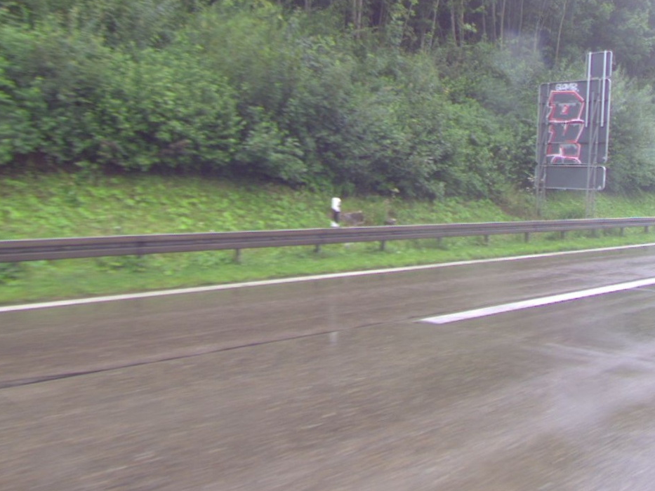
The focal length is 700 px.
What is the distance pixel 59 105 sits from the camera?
15.0m

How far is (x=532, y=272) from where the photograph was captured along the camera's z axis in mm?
13386

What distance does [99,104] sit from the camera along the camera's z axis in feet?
49.9

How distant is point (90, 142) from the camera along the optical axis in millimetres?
15101

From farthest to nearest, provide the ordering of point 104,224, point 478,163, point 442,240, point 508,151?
point 508,151 > point 478,163 > point 442,240 > point 104,224

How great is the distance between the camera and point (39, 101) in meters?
14.1

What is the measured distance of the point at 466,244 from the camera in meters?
17.7

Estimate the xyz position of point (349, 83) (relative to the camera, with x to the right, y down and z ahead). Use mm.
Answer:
(742, -5349, 23562)

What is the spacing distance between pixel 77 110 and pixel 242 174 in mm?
4938

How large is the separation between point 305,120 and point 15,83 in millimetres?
8111

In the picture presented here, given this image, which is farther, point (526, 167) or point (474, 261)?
point (526, 167)

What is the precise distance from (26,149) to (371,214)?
368 inches

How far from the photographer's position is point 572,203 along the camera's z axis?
92.8ft

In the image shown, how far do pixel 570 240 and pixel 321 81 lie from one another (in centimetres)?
829

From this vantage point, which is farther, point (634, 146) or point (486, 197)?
point (634, 146)

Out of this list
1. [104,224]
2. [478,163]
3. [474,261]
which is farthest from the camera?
[478,163]

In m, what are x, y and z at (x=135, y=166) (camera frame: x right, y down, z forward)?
(-4.46, -1.76, 15.85)

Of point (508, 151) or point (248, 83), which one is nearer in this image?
point (248, 83)

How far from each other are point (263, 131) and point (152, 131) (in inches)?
128

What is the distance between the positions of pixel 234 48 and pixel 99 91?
493 centimetres

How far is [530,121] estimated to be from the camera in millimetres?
28772

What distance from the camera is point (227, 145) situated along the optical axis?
57.7 feet

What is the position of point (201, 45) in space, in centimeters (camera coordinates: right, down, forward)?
(-342, -520, 1840)
